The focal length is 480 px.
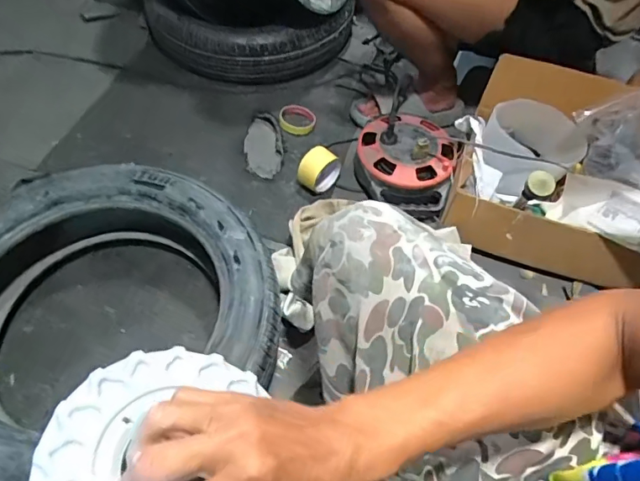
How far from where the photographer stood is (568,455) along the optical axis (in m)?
0.400

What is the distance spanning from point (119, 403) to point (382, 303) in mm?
225

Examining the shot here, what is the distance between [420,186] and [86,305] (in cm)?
65.3

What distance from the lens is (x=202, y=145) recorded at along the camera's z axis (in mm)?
1037

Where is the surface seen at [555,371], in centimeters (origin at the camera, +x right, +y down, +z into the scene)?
(16.2, 9.0, 32.8)

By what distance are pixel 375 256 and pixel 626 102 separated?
2.006ft

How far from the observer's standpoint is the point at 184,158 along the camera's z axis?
40.32 inches

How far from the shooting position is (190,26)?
42.92 inches

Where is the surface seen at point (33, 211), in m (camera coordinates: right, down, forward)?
(-0.451, -0.046, 0.751)

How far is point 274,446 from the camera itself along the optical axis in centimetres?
26.8

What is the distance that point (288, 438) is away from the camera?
28.0 cm

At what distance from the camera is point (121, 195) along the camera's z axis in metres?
0.781

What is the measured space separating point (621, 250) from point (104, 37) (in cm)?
135.0

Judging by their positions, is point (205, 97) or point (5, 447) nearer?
point (5, 447)

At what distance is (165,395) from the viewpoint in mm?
340

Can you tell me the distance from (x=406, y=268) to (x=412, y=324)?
0.163 feet

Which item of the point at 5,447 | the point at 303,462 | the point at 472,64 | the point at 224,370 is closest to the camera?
the point at 303,462

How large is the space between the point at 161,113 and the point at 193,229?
0.408 meters

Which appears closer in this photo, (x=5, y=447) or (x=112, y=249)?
(x=5, y=447)

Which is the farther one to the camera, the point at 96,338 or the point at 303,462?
the point at 96,338

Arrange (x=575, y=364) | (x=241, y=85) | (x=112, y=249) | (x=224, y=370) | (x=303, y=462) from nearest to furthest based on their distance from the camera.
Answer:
(x=303, y=462) → (x=575, y=364) → (x=224, y=370) → (x=112, y=249) → (x=241, y=85)

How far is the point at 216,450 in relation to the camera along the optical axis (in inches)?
10.14

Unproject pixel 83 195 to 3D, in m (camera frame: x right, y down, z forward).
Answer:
(-0.383, -0.073, 0.772)
